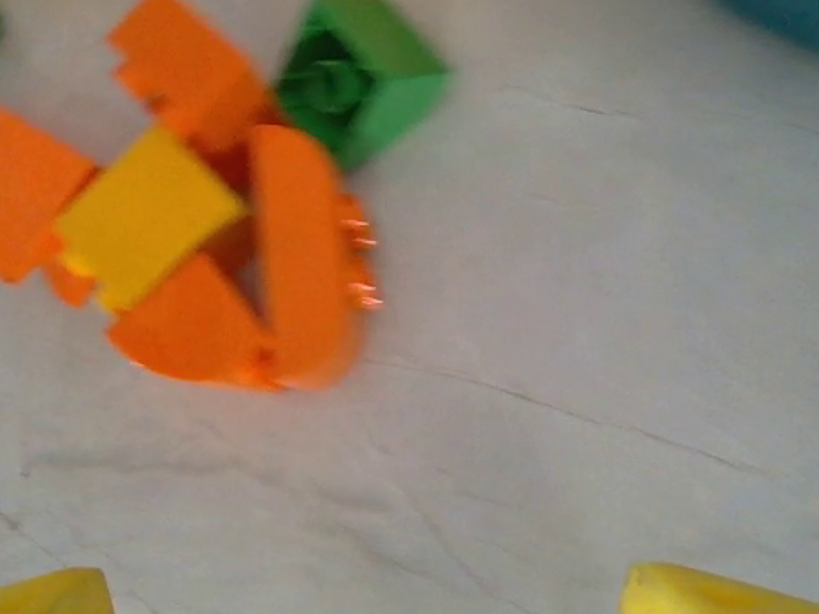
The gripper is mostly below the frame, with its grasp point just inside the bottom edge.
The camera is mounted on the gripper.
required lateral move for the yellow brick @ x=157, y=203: left
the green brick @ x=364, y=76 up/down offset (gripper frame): 55 millimeters up
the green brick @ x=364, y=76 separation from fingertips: 133 millimeters
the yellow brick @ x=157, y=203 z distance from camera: 169 millimeters
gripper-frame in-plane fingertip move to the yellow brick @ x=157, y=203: 50 millimeters left / 28 millimeters up
